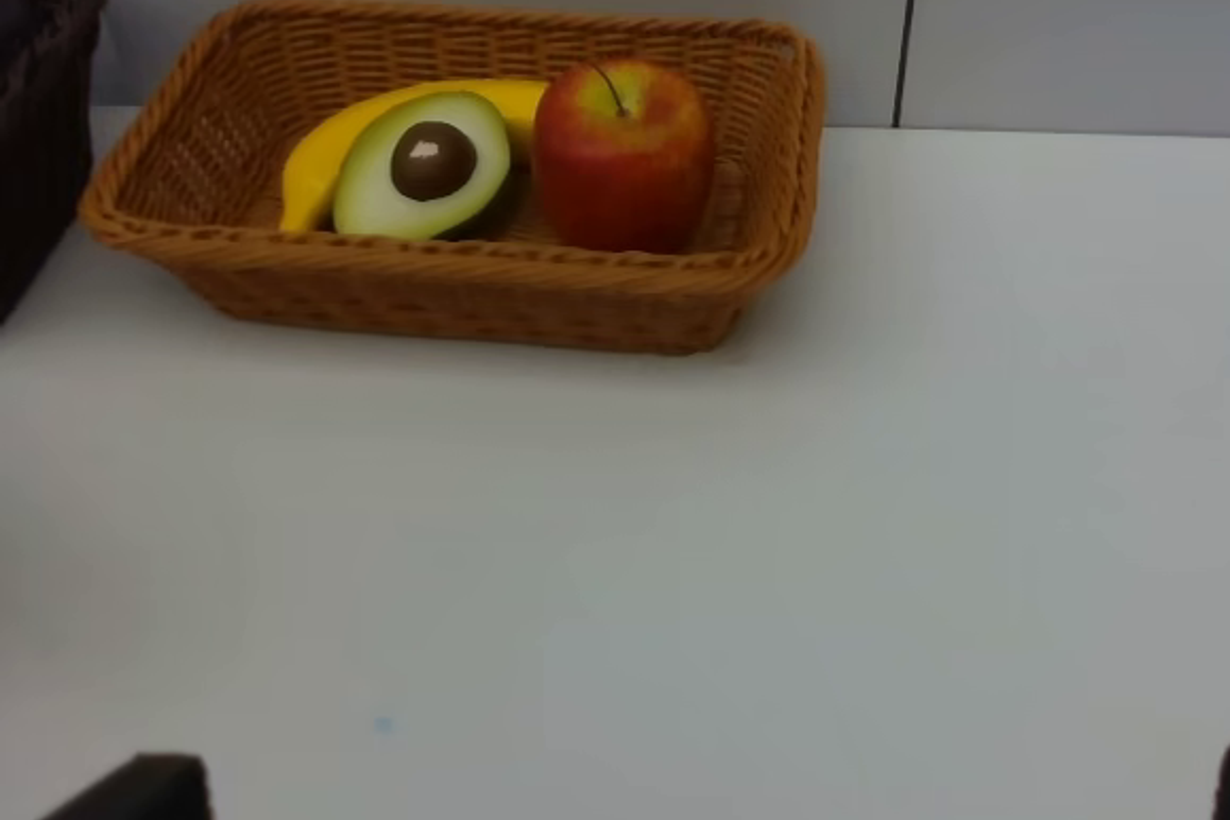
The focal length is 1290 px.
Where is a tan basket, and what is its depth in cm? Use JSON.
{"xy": [428, 298], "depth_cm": 54.6}
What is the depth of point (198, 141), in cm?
60.6
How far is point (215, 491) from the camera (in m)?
0.513
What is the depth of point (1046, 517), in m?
0.516
